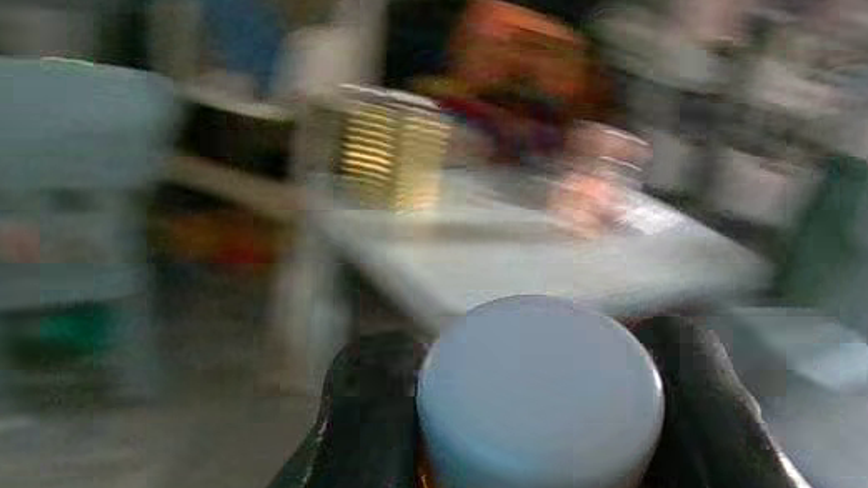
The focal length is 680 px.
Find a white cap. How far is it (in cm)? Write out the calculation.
Pixel: (538, 392)
Endpoints: (419, 383), (642, 472)
Apparent size = √((642 - 419)² + (472 - 383)²) = 240 px
Actual size ≈ 2.6 cm
Depth = focal length · actual size / apparent size = 680 · 2.6 / 240 = 7.4 cm
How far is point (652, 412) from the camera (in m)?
0.074
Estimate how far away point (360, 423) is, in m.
0.071
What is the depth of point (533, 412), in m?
0.073
